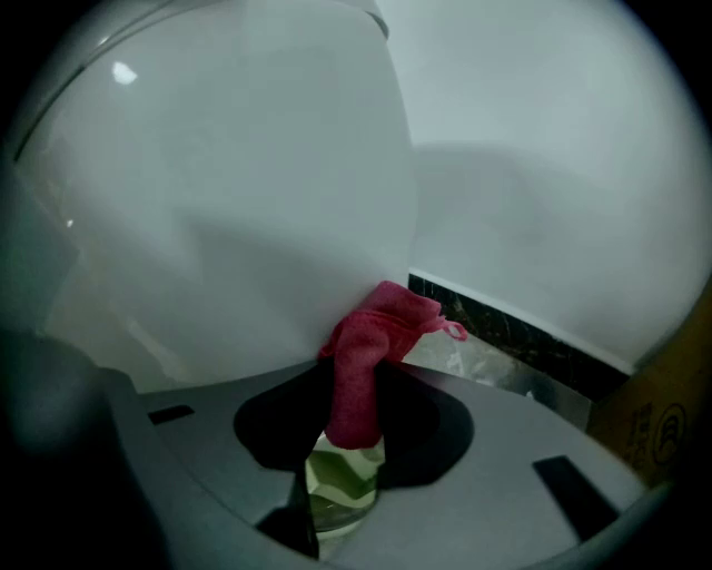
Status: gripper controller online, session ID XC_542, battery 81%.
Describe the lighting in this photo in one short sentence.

The scene is dimly lit, with dark corners around the edges.

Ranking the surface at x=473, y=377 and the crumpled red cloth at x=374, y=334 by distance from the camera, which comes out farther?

The surface at x=473, y=377 is deeper.

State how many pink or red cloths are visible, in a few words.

One cloth

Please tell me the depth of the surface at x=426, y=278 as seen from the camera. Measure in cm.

Around 33.1 cm.

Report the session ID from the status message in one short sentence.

The session ID is XC_542.

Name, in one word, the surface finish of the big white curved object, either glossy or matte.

Glossy

